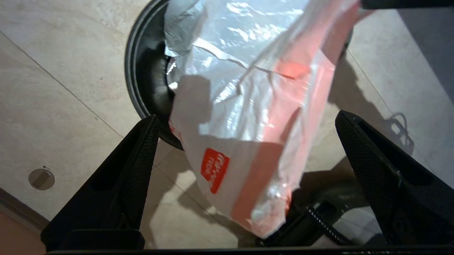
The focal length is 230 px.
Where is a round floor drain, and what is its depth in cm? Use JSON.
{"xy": [41, 179], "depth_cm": 59.1}
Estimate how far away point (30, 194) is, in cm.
59.5
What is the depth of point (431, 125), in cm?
69.6
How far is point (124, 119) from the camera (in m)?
0.59
